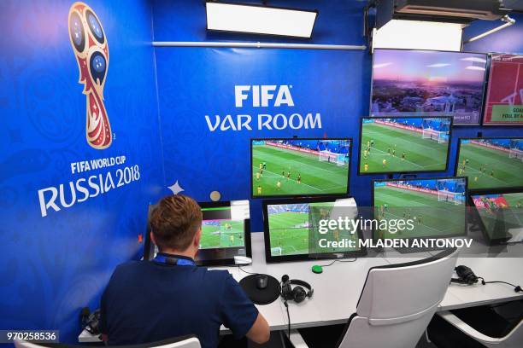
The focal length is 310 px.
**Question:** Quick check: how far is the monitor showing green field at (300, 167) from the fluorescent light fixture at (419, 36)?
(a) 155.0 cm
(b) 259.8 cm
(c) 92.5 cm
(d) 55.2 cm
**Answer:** a

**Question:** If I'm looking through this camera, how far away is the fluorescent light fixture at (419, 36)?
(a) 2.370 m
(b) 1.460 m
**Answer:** a

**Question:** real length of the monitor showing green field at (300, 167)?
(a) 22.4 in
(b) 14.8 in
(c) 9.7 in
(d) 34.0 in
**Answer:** a

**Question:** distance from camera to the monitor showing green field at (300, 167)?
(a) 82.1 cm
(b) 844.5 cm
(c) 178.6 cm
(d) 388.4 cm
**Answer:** c

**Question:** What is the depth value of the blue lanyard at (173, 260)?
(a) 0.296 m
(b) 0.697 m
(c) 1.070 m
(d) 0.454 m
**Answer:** c

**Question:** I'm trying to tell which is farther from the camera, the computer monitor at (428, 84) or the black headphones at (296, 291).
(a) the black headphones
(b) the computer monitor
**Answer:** b

